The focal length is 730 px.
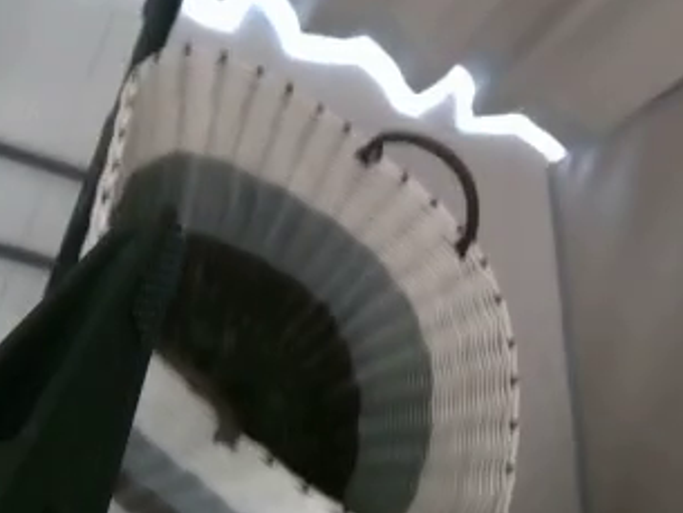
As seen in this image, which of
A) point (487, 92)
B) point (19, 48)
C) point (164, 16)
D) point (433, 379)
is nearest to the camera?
point (164, 16)

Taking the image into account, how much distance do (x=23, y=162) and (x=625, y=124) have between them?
110.5cm

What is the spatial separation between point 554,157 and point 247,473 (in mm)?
1158

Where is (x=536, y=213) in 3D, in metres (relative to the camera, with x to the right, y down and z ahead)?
(0.406, -0.091, 1.475)

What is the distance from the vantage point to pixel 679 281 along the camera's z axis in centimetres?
124.4

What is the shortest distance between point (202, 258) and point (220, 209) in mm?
109

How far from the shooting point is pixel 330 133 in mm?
751

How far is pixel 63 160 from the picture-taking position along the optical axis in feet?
3.446

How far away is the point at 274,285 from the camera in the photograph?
3.255 ft

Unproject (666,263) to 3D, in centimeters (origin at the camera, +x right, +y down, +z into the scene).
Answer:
(59.3, 1.1, 127.5)

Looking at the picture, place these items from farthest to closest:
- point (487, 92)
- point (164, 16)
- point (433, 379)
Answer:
point (487, 92), point (433, 379), point (164, 16)

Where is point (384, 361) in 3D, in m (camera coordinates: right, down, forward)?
(0.055, 0.131, 0.916)

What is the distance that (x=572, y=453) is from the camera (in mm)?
1324

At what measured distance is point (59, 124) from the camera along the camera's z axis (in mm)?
1064

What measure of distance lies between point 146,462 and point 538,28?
944 millimetres

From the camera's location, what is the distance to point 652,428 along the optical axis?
1.219 metres

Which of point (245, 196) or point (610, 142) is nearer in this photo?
point (245, 196)

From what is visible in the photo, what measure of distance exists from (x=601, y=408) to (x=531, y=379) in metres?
0.138

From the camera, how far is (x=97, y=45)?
1.125 meters

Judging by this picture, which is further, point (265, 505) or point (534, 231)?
point (534, 231)

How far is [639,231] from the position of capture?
4.392 ft

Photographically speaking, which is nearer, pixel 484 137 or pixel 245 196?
pixel 245 196

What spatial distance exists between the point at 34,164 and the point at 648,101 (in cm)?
109.0
